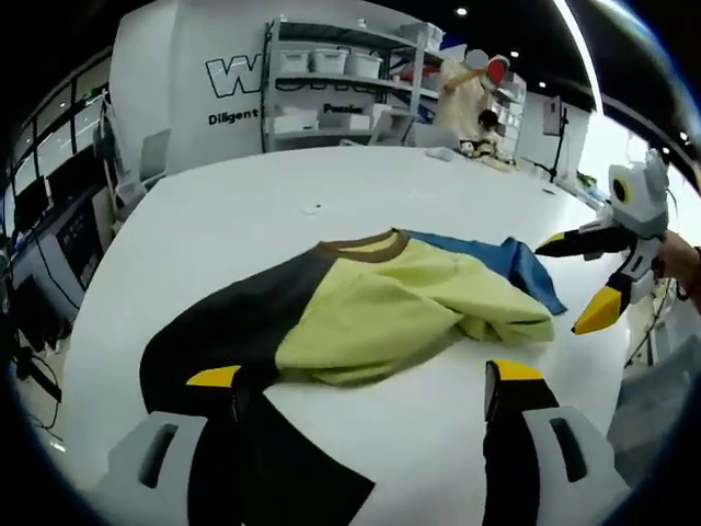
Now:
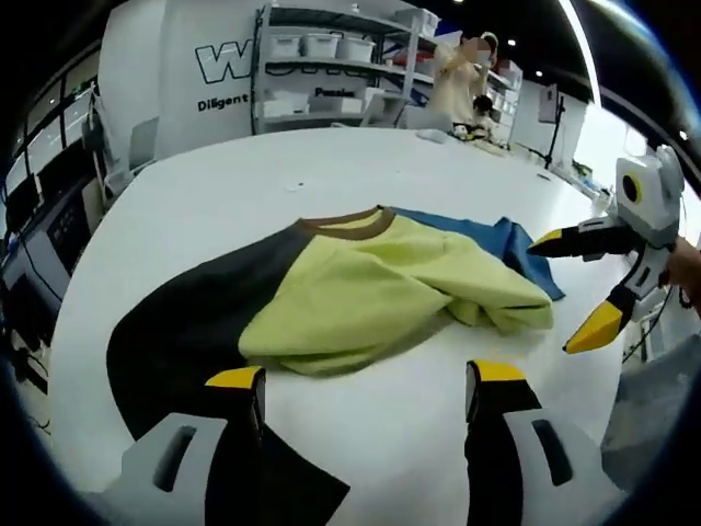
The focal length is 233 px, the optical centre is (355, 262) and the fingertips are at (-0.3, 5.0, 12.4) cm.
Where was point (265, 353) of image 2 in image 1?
[296, 366]
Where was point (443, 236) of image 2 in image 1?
[453, 258]
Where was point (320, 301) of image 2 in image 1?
[347, 320]
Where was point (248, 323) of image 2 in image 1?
[281, 340]
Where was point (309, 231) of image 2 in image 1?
[331, 254]
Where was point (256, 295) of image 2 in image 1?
[286, 314]
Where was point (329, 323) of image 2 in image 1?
[354, 339]
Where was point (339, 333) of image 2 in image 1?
[362, 348]
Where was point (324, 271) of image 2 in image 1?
[351, 293]
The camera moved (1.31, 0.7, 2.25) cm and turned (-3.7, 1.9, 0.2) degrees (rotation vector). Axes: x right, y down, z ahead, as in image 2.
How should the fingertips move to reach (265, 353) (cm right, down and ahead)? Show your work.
Same point in image 1: (296, 366)
Lens distortion: too large to triangulate
Depth by eye ≈ 13.8 cm
Right of the camera ≈ -6.0 cm
Down from the camera ≈ 6.0 cm
Offset = (right, down, depth) − fingertips = (-6.0, 6.0, 13.8) − (-0.3, 5.0, 12.4) = (-5.7, 1.0, 1.4) cm
Would the fingertips close on that exact spot? no
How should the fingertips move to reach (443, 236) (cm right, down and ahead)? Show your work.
Same point in image 1: (453, 258)
Lens distortion: small
With the camera's turn undone = (453, 258) rotated by (3.7, -1.9, -0.2) degrees = (444, 243)
Disparity in y = 243 − 236 = 7 px, too small to triangulate
Depth by eye ≈ 25.6 cm
Right of the camera ≈ 10.1 cm
Down from the camera ≈ -3.1 cm
Offset = (right, down, depth) − fingertips = (10.1, -3.1, 25.6) − (-0.3, 5.0, 12.4) = (10.4, -8.1, 13.2) cm
Would the fingertips close on that exact spot? no
